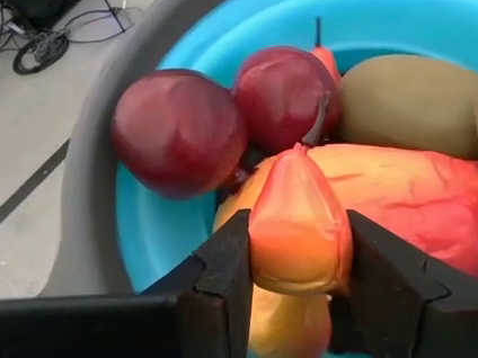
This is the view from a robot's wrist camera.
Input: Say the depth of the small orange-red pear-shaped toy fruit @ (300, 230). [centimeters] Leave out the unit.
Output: 8.9
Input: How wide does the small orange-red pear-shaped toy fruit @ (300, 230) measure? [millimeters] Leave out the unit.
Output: 25
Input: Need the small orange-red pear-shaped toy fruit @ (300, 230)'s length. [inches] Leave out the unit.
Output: 1.5
